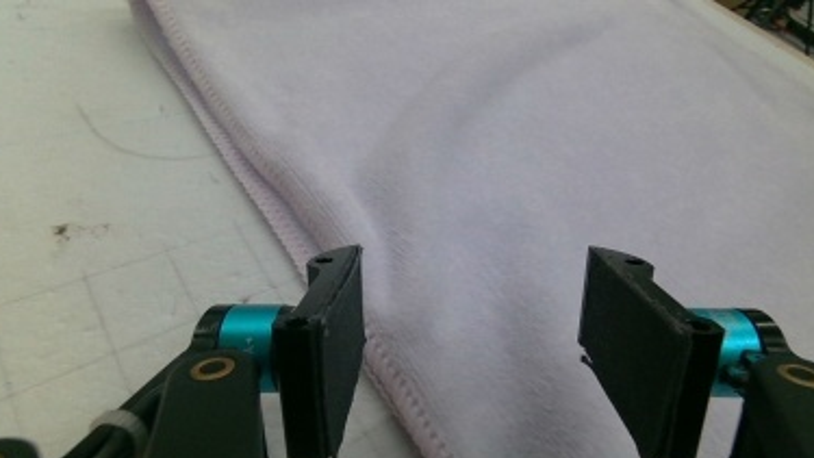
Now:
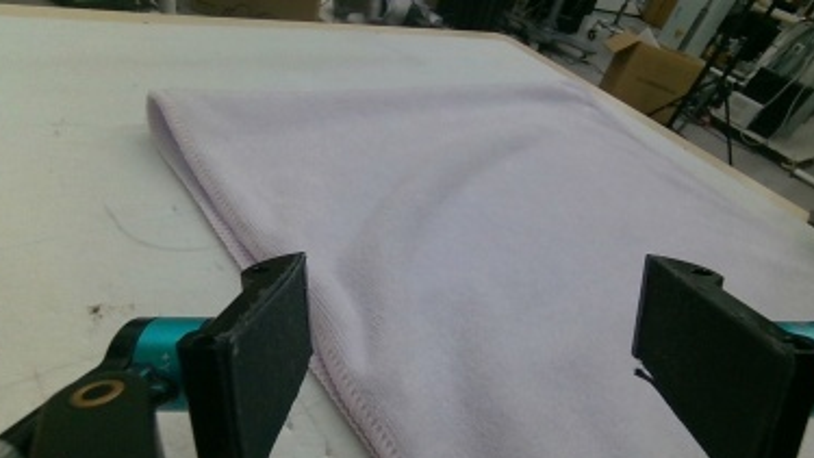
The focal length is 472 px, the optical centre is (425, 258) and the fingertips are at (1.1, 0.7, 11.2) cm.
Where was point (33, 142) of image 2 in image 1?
out of view
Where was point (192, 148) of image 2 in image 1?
[178, 33]
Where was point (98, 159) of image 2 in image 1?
[70, 49]
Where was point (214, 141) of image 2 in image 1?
[207, 25]
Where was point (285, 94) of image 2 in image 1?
out of view
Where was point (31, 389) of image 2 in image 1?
out of view
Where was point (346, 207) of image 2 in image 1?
[367, 107]
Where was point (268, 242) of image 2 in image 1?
[269, 147]
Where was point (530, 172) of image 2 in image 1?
[592, 68]
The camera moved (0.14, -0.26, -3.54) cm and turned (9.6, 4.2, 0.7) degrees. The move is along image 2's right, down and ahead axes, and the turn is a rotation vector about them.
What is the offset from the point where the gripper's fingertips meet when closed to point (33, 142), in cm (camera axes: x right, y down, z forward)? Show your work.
In image 1: out of view, so can't triangulate
Estimated depth ≈ 20.0 cm
Right of the camera ≈ -16.8 cm
Down from the camera ≈ -5.0 cm
From the fingertips = (right, down, depth) − fingertips = (-16.8, -5.0, 20.0) − (1.1, 0.7, 11.2) = (-17.9, -5.7, 8.8) cm
Between the fingers? no
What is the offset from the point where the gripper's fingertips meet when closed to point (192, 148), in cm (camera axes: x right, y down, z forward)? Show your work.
In image 1: (178, 33)
Lens distortion: small
Without the rotation = (178, 33) rotated by (-9.6, -4.2, -0.7) degrees = (147, 120)
Disparity in x = 147 − 192 = -45 px
Pixels from centre = 147 − 425 = -278 px
Depth = (focal length × move right − pixels from centre × move ahead) / disparity = (472 × 0.14 − (-278) × (-3.54)) / (-45) = (66.08 − 984.12) / (-45) = -918.04 / (-45) = 20.4 cm
Right of the camera = (x − centre x) × depth / focal length = (192 − 425) × 20.4 / 472 = -10.1 cm
Down from the camera = (y − centre y) × depth / focal length = (148 − 258) × 20.4 / 472 = -4.8 cm
From the fingertips = (right, down, depth) − fingertips = (-10.1, -4.8, 20.4) − (1.1, 0.7, 11.2) = (-11.2, -5.5, 9.2) cm
Between the fingers? no
